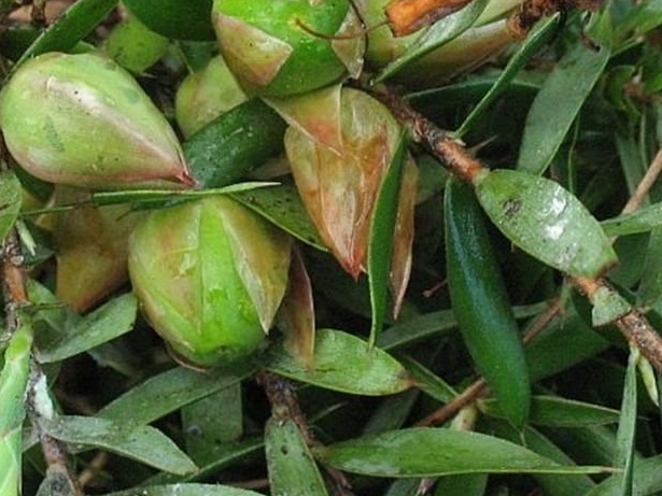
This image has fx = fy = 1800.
**Camera-to-fruit cluster located at column 136, row 145 range in cm?**
about 13.5 centimetres

**Let me know the depth of the unripe fruit located at column 350, row 175. In cm, please.**
about 13.7 centimetres

**Is the green fruit located at column 86, row 124 less than 24 centimetres out from the lens? (yes/no)**
yes

**Need depth of the spot at pixel column 375, row 83 from the camera. In cm, please.**
about 14.3 centimetres

